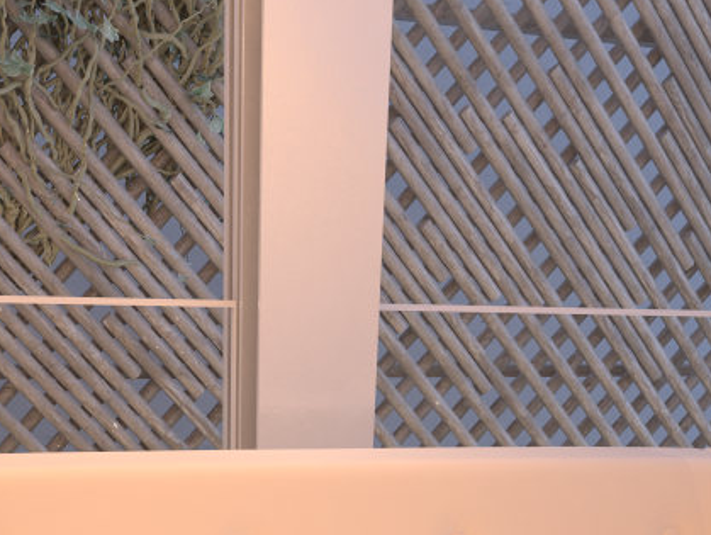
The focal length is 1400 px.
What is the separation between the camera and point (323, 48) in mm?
1768

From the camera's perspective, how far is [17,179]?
3202 millimetres

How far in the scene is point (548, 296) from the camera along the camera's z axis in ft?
12.4

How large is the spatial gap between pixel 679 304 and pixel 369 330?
3.78 metres

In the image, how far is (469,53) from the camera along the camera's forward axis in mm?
5102

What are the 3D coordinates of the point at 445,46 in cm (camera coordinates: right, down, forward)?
(20, -45, 364)

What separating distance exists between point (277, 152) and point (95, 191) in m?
1.59

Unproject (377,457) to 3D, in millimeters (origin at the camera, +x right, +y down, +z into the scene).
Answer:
(23, 176, 1435)

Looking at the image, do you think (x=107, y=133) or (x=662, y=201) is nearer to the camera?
(x=107, y=133)

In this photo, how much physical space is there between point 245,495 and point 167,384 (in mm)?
2019

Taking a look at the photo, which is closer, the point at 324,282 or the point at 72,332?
the point at 324,282

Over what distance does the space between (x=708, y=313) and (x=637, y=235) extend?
10.8ft

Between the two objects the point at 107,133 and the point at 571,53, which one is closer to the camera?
the point at 107,133

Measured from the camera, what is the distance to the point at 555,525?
1.45 metres

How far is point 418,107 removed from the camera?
3.62 m

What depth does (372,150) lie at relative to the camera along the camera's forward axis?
1790 millimetres

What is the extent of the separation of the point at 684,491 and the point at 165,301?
0.67 metres

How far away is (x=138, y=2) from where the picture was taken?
328 cm

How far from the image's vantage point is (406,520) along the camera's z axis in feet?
4.57

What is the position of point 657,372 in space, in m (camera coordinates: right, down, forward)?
(0.80, 0.27, 3.95)

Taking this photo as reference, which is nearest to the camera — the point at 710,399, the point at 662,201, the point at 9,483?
the point at 9,483

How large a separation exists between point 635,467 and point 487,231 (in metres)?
2.22

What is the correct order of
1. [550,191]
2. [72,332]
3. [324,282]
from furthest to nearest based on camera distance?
[550,191]
[72,332]
[324,282]
